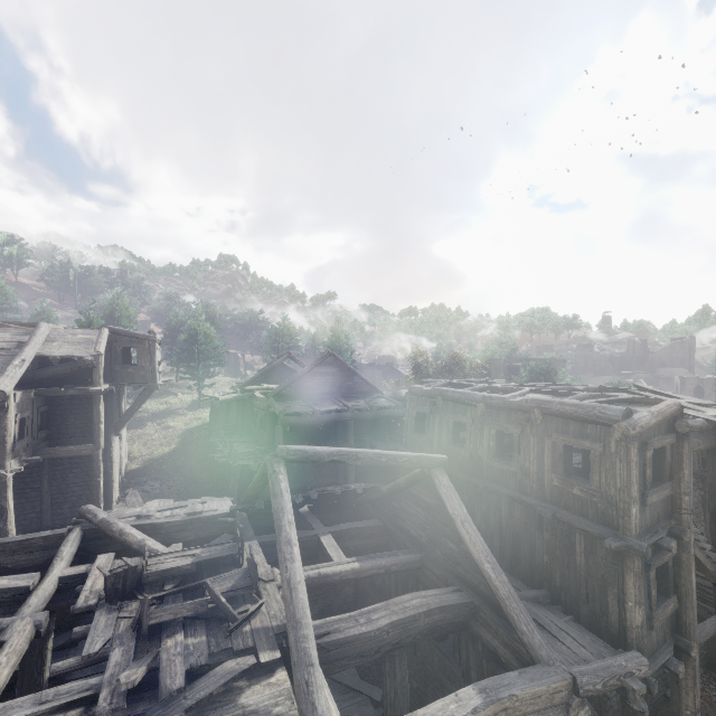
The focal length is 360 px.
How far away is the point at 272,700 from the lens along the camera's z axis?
19.1ft

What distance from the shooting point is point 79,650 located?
33.2 feet

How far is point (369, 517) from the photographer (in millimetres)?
13602

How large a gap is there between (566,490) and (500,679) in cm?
502

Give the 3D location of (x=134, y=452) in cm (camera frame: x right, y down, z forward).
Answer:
(-1595, 675, 2558)

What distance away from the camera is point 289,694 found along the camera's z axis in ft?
19.6

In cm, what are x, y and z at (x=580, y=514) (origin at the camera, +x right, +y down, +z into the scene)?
(579, 407, 933)

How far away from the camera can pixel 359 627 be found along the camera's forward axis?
7.44 m

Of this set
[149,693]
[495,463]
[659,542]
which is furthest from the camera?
[495,463]

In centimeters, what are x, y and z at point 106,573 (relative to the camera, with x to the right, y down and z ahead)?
(-537, 461, 766)

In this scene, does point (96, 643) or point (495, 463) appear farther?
point (495, 463)

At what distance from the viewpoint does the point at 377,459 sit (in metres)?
10.0

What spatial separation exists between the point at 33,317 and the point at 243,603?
45.2 meters

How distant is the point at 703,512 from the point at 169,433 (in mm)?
33267

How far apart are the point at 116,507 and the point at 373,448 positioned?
1403 centimetres

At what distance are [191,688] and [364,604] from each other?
997 centimetres

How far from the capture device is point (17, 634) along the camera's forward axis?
264 inches

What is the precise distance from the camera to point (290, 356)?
3288cm

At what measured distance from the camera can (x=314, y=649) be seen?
5984mm

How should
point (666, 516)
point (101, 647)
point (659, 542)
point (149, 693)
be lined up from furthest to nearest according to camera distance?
point (666, 516) > point (659, 542) > point (101, 647) > point (149, 693)

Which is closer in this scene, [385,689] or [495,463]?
[385,689]

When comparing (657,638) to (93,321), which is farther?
(93,321)

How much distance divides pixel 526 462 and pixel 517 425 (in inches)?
43.6
